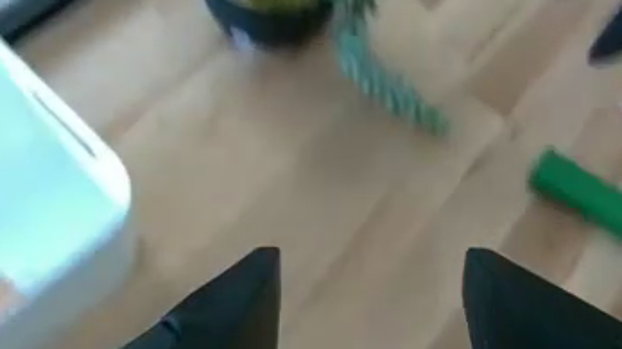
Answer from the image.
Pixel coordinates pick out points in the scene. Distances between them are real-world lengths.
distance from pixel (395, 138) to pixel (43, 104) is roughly twenty-one centimetres
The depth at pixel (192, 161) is thirty-six centimetres.
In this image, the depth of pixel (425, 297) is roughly thirty-three centimetres.
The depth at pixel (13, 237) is thirty-three centimetres.
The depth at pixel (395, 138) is thirty-eight centimetres.
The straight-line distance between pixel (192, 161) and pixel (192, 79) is six centimetres.
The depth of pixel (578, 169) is thirty-six centimetres.
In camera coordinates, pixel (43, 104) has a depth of twenty-nine centimetres.
